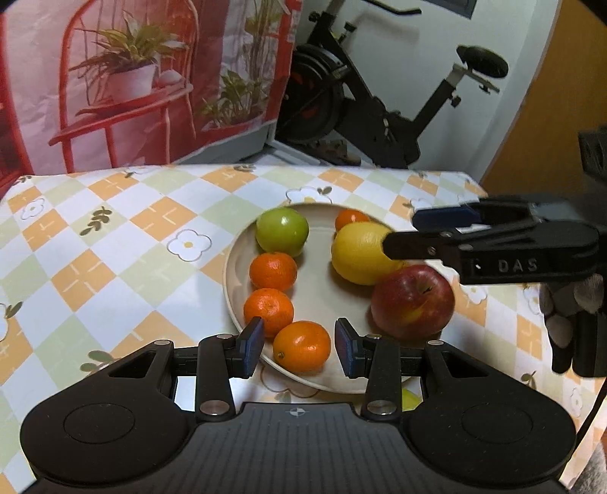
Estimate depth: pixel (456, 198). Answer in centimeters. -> About 44.1 centimeters from the camera.
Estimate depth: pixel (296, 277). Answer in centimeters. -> About 23.2 centimeters from the camera.
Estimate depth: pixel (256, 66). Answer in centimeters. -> About 88.0 centimeters from the camera.
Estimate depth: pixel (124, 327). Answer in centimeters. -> About 19.3 centimeters from the camera.
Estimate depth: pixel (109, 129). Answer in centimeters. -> About 56.1 centimeters from the camera.
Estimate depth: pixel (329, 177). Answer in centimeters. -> About 39.8 centimeters from the camera.
